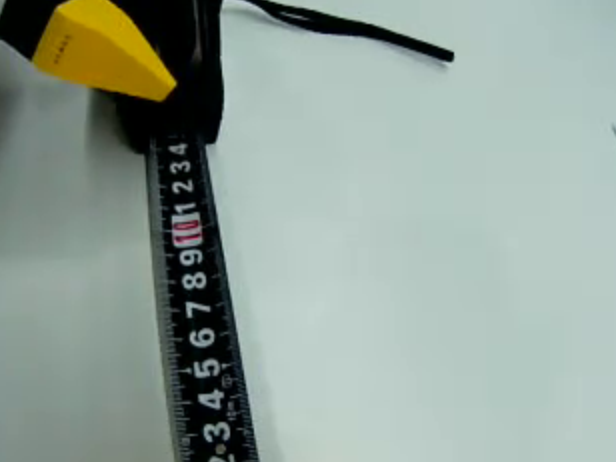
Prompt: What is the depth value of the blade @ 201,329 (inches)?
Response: 4.8 inches

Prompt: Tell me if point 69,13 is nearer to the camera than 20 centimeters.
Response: Yes

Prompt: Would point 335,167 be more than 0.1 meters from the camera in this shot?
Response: Yes

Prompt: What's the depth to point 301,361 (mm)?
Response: 138 millimeters

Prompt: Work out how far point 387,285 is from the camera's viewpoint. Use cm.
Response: 15.7 centimeters

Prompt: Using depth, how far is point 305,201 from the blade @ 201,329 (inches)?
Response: 2.8 inches

